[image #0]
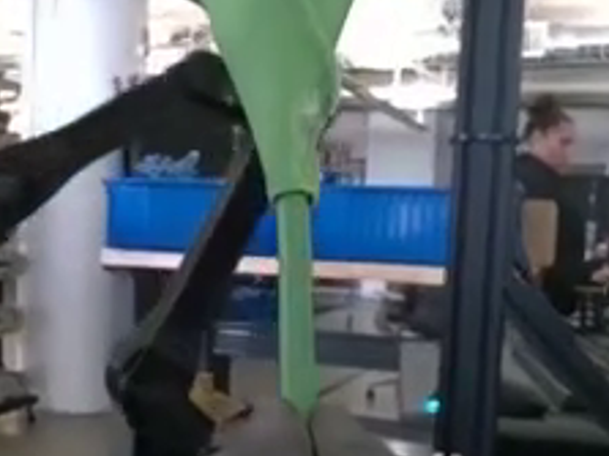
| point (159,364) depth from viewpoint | 68.7 centimetres. |
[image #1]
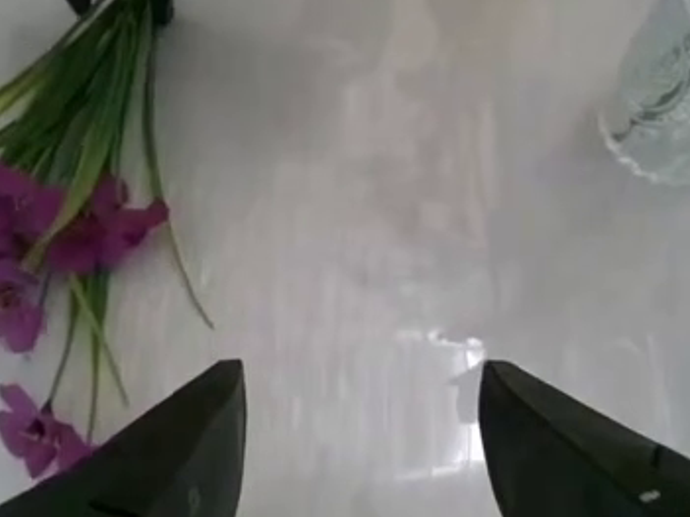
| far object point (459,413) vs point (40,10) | Point (40,10). |
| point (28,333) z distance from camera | 21.9 centimetres. |
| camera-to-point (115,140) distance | 25.0 centimetres. |
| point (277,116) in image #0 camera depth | 12.8 centimetres. |
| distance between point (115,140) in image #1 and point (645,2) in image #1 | 24.4 centimetres. |
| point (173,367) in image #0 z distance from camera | 69.0 centimetres. |
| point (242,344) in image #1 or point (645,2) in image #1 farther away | Point (645,2) in image #1. |
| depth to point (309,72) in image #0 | 12.9 centimetres. |
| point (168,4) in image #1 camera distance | 26.7 centimetres. |
